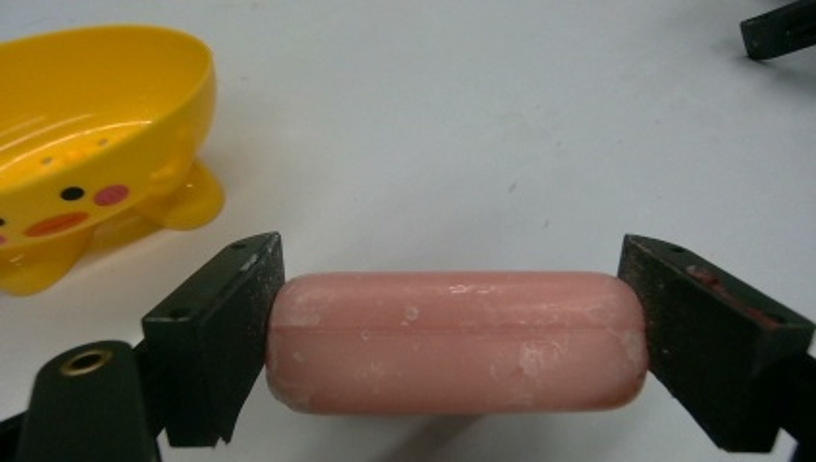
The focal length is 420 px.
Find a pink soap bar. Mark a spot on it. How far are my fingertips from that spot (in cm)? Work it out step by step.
Where the fingertips would meet: at (443, 259), depth ≈ 11.4 cm
Pink soap bar: at (391, 341), depth ≈ 7.7 cm
Forward = object depth - fingertip depth = 7.7 - 11.4 = -3.7 cm
Right of the fingertips ≈ -1.3 cm
Down from the fingertips ≈ 1.3 cm
Distance = √(forward² + right² + down²) = √((-3.7)² + (-1.3)² + 1.3²) = 4.1 cm
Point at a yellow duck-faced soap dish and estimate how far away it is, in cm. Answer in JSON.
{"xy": [108, 87], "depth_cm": 16.3}
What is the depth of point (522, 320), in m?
0.08
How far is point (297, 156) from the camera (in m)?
0.19
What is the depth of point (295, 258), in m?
0.17
